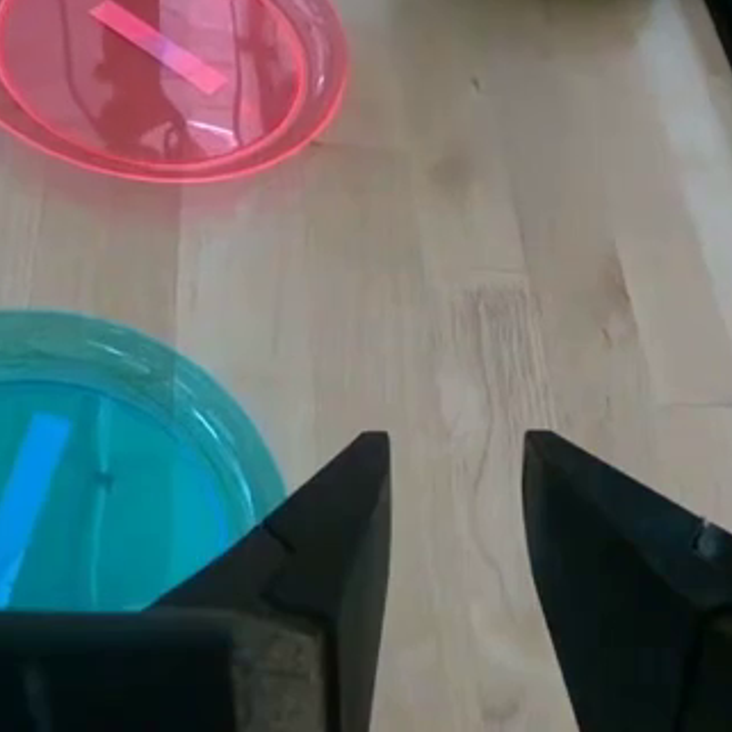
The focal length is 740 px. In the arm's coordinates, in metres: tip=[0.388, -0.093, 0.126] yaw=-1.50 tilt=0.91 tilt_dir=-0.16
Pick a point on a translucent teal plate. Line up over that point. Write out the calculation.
Translucent teal plate: pixel (5, 464)
Going straight down, the gripper lands at: (291, 613)
Offset right in the image ≈ -0.089 m
Offset up in the image ≈ 0.036 m
Image right, in the arm's axes = (cos(yaw), sin(yaw)) = (cos(-1.50), sin(-1.50)) = (0.071, -0.997)
Image up, in the arm's axes = (-sin(yaw), cos(yaw)) = (0.997, 0.071)
Move = offset right · image right + offset up · image up = -0.089 · (0.071, -0.997) + 0.036 · (0.997, 0.071) = (0.030, 0.091) m
Target = tip + move = (0.388, -0.093) + (0.030, 0.091) = (0.418, -0.002) m
Length of the move = √(0.030² + 0.091²) = 0.096 m
Lined up to begin with (within 0.02 m)? 0.096 ≥ 0.02, so no
